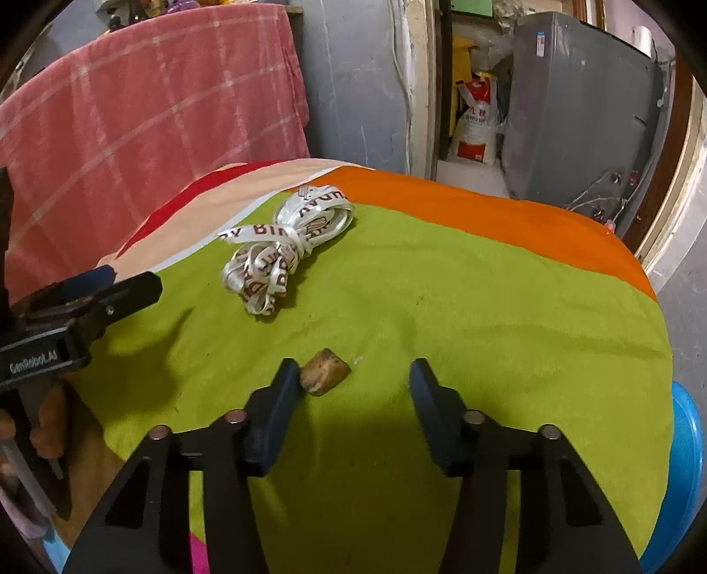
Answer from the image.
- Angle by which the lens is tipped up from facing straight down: 39 deg
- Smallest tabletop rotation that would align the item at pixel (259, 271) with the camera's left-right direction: 58 deg
